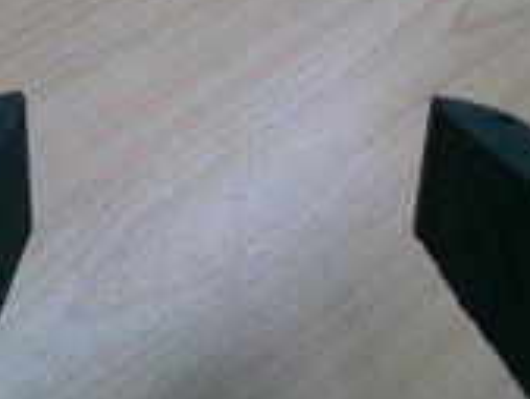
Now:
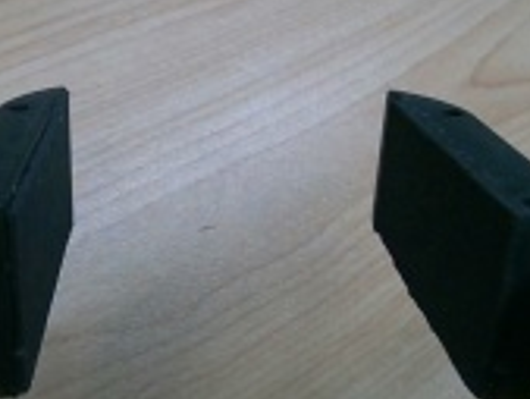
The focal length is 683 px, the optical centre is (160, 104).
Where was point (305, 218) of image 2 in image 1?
[320, 172]
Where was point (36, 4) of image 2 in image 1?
[59, 43]
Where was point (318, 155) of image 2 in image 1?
[323, 118]
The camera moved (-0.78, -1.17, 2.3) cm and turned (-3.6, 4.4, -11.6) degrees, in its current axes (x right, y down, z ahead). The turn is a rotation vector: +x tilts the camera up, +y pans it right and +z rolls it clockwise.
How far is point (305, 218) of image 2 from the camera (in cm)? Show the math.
Match in image 1: (320, 172)
Lens distortion: small
Without the rotation = (320, 172) rotated by (3.6, -4.4, 11.6) degrees = (253, 153)
Disparity in y = 153 - 218 = -65 px
Pixels from centre = 153 - 104 = 49 px
Depth = (focal length * move down - pixels from centre * move ahead) / disparity = (683 * (-1.17) - 49 * 2.3) / (-65) = (-799.11 - 112.7) / (-65) = -911.81 / (-65) = 14.0 cm
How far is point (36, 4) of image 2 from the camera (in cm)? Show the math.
Match in image 1: (59, 43)
Lens distortion: small
Without the rotation = (59, 43) rotated by (3.6, -4.4, 11.6) degrees = (23, -26)
Disparity in y = -26 - 4 = -30 px
Pixels from centre = -26 - 104 = -130 px
Depth = (focal length * move down - pixels from centre * move ahead) / disparity = (683 * (-1.17) - (-130) * 2.3) / (-30) = (-799.11 - (-299)) / (-30) = -500.11 / (-30) = 16.7 cm
